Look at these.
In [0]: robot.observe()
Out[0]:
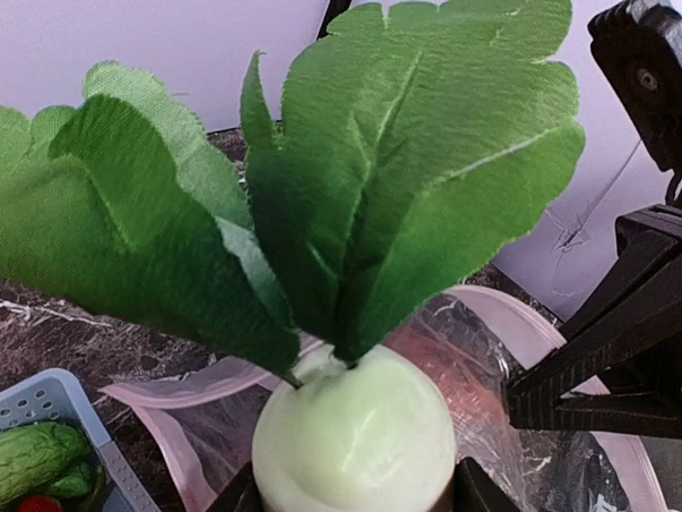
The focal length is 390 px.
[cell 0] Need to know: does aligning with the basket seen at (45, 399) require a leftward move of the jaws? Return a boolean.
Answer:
True
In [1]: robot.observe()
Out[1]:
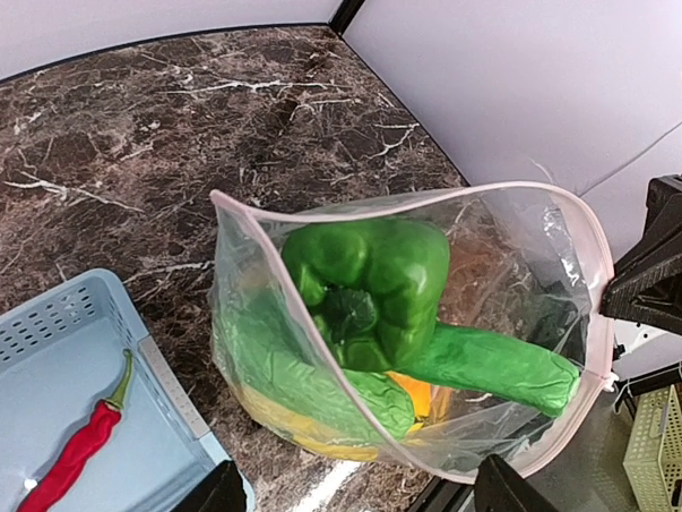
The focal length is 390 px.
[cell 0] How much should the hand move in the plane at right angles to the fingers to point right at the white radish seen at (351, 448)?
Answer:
0.1 inches to the left, 1.2 inches up.
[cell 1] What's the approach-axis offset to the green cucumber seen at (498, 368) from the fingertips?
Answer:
Roughly 3.1 inches.
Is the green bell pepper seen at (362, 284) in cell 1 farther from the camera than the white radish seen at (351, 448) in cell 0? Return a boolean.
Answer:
True
